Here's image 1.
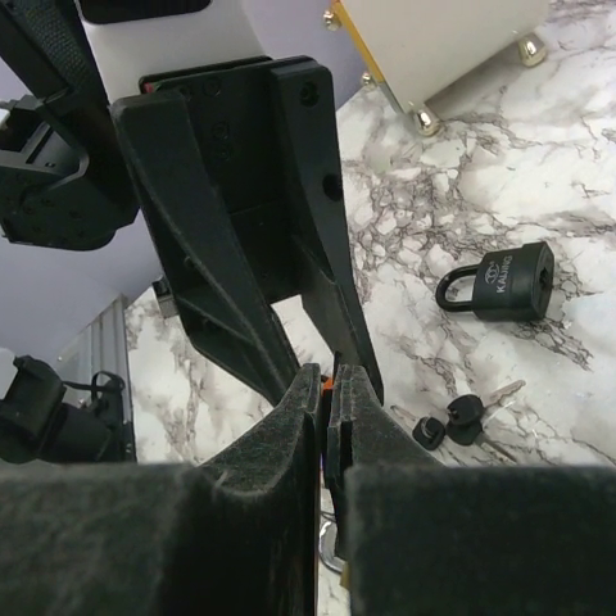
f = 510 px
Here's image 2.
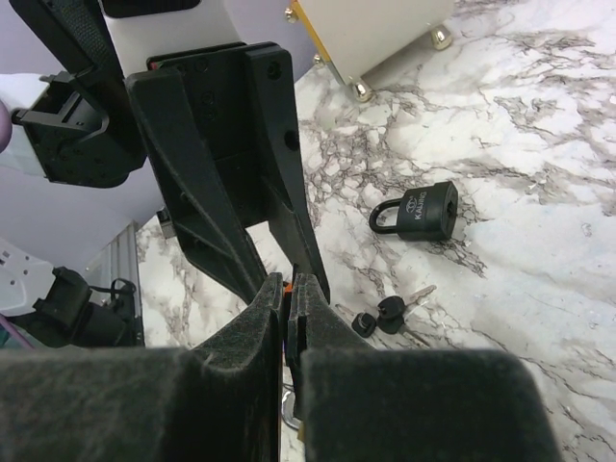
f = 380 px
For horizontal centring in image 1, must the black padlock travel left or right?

left

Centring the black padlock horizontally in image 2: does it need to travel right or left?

left

